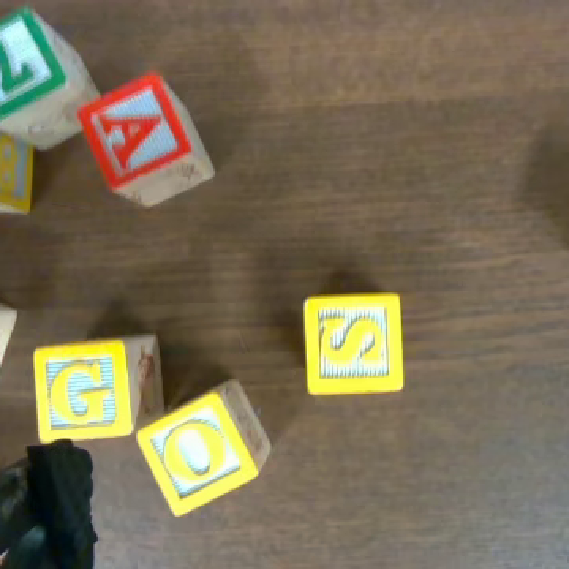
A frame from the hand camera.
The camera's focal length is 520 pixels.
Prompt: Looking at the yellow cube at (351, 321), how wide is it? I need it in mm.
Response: I'd say 30 mm.

